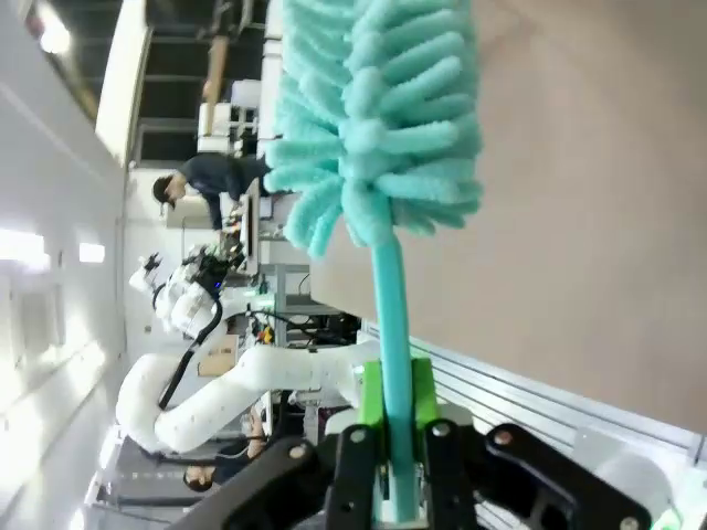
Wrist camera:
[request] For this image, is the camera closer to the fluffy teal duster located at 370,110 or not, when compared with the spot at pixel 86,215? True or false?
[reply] True.
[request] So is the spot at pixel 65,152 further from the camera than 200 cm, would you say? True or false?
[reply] True.
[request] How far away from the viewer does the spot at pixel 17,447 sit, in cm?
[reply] 185.8 cm.
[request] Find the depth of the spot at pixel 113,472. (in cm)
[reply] 396.3 cm.
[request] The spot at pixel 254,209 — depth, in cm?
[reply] 243.4 cm.
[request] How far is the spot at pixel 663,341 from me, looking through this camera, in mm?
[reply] 261 mm.
